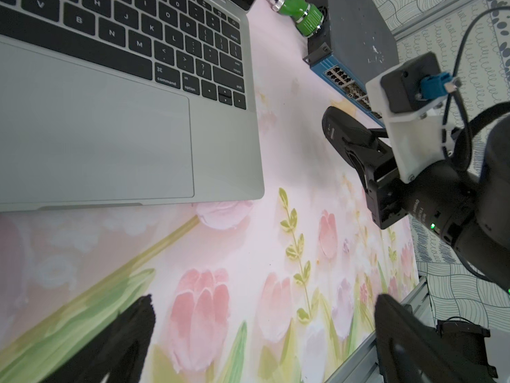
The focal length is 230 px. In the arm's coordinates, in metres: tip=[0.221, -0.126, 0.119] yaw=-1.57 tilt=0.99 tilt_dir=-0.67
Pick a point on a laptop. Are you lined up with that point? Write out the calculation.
Laptop: at (99, 90)
Spot straight below the gripper: (161, 276)
Gap right in the picture ≈ -0.059 m
Gap up in the picture ≈ 0.120 m
Picture right, in the arm's axes = (cos(yaw), sin(yaw)) = (cos(-1.57), sin(-1.57)) = (0.001, -1.000)
Picture up, in the arm's axes = (-sin(yaw), cos(yaw)) = (1.000, 0.001)
Move = gap right × picture right + gap up × picture up = -0.059 × (0.001, -1.000) + 0.120 × (1.000, 0.001) = (0.120, 0.059) m
Goal = tip + move = (0.221, -0.126) + (0.120, 0.059) = (0.341, -0.067) m
Length of the move = √(0.120² + 0.059²) = 0.134 m
Lined up (within 0.02 m)? 0.134 ≥ 0.02, so no
